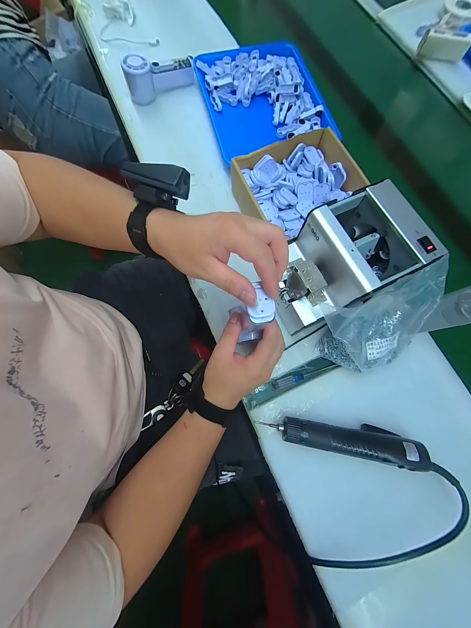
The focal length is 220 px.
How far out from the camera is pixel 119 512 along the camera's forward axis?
0.261 m

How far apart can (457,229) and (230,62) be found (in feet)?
2.120

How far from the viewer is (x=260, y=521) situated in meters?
0.939

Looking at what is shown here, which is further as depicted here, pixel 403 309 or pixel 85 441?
pixel 403 309

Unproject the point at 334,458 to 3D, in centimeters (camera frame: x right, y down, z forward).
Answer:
(14.1, 20.8, 31.0)

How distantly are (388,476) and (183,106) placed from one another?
2.658 feet

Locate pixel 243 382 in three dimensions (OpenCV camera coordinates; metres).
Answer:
(0.010, 0.088, 0.276)

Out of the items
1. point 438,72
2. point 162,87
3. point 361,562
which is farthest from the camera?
point 438,72

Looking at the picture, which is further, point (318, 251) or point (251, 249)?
point (318, 251)

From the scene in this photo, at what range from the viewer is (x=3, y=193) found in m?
0.229

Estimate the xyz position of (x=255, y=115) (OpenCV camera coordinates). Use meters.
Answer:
(0.047, -0.469, 0.510)

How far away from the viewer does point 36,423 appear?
0.668 ft

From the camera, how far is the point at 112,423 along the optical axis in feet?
0.886

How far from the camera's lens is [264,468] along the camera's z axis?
16.57 inches

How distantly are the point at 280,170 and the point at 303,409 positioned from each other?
43.7cm

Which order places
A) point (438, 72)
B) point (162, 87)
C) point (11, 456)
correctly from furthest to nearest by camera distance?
point (438, 72) > point (162, 87) > point (11, 456)

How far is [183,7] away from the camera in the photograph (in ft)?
1.989

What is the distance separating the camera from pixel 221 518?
102.5 cm

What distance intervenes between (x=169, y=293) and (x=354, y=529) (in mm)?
490

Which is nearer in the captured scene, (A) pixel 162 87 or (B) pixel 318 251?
(B) pixel 318 251

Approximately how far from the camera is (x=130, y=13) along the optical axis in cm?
55.8

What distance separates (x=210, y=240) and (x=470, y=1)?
1079mm

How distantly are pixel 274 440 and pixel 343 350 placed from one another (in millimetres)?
173
